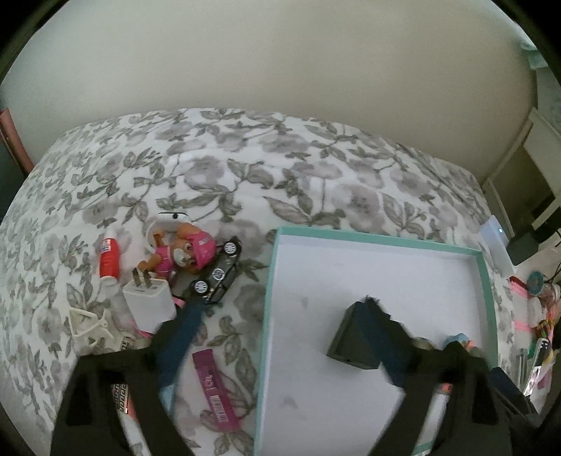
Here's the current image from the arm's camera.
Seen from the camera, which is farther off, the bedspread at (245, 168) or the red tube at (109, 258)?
The bedspread

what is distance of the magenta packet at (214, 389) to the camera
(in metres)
0.142 m

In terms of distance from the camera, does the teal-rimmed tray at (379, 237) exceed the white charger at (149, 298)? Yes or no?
Yes

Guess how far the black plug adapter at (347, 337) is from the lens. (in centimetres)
15.2 cm

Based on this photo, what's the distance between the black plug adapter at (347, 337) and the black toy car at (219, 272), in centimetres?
11.8 cm

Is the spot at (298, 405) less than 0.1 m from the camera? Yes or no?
No

